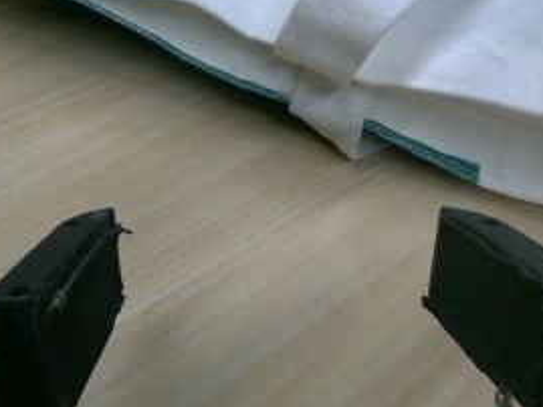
Q1. Nearer to camera: the bag seen at (521, 51), or pixel (51, 73)? Reply in plain English.
A1. Looks like the bag seen at (521, 51).

Q2. How far is pixel (251, 339) from me, looking through this camera? Give it in cm. Reply in plain English.
A2. Looks like 12.0 cm.

Q3. the camera and pixel (245, 176) less than 10 cm apart? Reply YES or NO.
A3. NO

Q4. Find the depth of pixel (326, 3). Give it in cm. Reply in plain English.
A4. Roughly 11.6 cm from the viewpoint.

Q5. i need the depth for pixel (132, 325)
Give it in cm. Reply in plain English.
A5. Roughly 11.8 cm from the viewpoint.

Q6. Which is the more distant of pixel (321, 355) and pixel (235, 61)? Reply in plain English.
A6. The farther one is pixel (235, 61).

